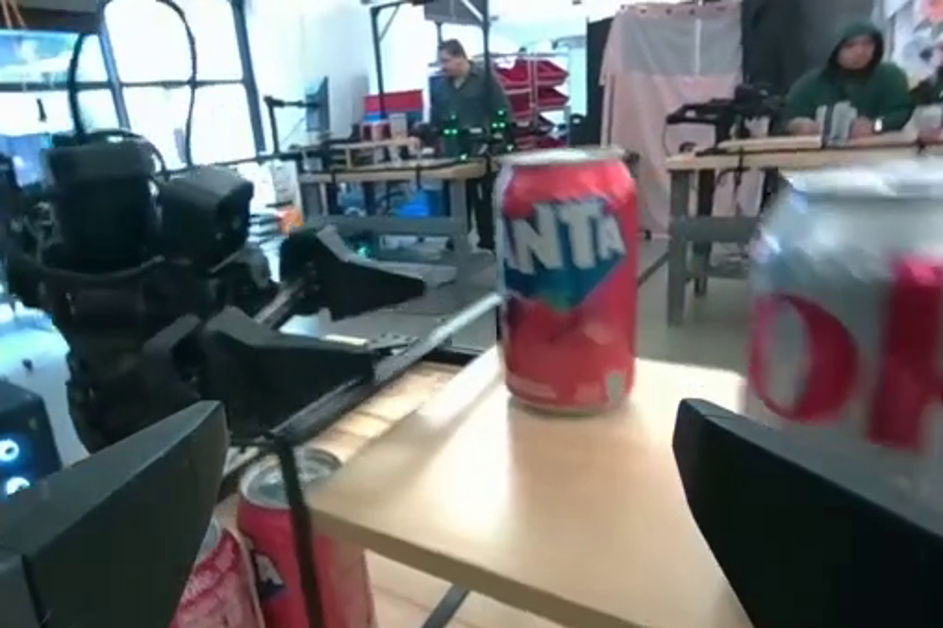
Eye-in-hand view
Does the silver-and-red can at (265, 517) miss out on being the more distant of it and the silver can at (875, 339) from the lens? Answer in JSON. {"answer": "no"}
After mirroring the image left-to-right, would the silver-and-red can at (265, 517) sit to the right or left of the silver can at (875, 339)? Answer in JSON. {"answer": "right"}
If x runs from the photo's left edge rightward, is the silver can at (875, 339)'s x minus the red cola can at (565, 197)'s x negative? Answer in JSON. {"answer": "no"}
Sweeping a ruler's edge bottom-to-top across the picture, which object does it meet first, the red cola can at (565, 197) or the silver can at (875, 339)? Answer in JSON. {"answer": "the silver can"}
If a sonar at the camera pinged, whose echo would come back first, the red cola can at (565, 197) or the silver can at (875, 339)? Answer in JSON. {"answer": "the silver can"}
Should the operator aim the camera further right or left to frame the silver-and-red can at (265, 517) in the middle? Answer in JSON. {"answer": "left"}
